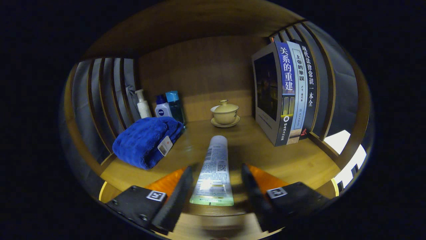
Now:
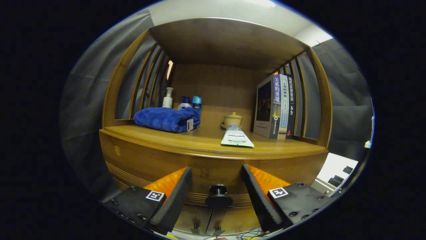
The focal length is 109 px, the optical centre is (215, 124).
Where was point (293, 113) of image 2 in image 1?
[313, 103]
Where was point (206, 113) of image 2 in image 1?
[192, 105]
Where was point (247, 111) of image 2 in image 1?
[244, 92]
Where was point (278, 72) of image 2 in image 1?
[279, 36]
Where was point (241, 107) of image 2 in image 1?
[234, 87]
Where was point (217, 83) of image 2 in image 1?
[194, 64]
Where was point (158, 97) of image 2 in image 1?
[128, 109]
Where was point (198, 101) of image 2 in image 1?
[174, 98]
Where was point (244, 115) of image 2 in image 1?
[241, 98]
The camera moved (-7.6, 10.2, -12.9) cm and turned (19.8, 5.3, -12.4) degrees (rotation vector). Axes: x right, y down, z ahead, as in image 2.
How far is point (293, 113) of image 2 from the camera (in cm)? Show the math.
Same point in image 1: (313, 103)
Lens distortion: too large to triangulate
Depth by eye ≈ 31.0 cm
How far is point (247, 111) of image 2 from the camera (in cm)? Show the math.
Same point in image 1: (244, 92)
Lens distortion: too large to triangulate
Depth by eye ≈ 54.0 cm
